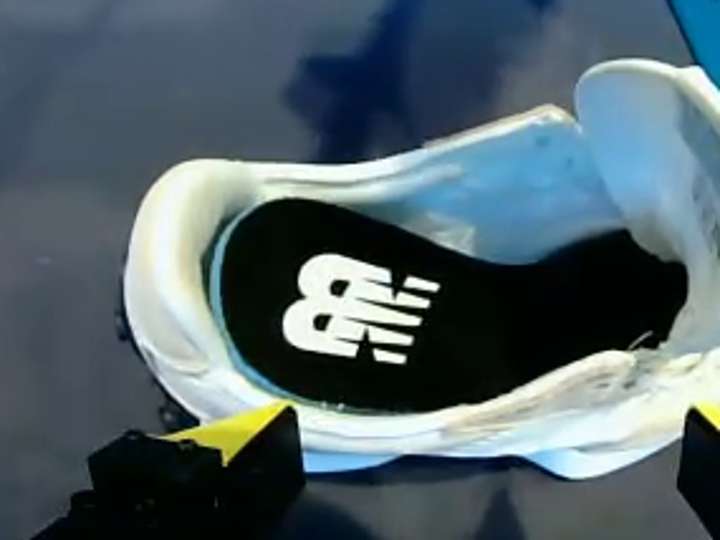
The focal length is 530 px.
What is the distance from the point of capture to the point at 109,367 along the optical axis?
0.211 meters

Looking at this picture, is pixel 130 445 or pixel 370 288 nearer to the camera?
pixel 130 445

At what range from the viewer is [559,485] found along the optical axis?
0.681 ft

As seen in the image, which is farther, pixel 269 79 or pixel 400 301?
pixel 269 79

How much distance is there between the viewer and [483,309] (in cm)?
17.6

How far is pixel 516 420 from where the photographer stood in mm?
126

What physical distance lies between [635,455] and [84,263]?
0.846 feet

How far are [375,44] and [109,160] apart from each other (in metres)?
0.166

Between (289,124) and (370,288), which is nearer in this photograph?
(370,288)

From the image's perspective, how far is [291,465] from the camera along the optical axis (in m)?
0.109

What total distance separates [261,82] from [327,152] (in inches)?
2.36

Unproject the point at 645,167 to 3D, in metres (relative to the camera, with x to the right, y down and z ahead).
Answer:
(0.073, -0.026, 0.121)

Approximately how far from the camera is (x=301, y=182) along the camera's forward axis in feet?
0.501

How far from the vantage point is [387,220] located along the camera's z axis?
0.167m

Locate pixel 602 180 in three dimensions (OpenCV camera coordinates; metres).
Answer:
(0.069, -0.026, 0.140)

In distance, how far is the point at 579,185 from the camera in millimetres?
147

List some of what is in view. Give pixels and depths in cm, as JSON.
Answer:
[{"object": "insole", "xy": [385, 319], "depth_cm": 15.8}]

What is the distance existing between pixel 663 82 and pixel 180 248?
0.366 feet
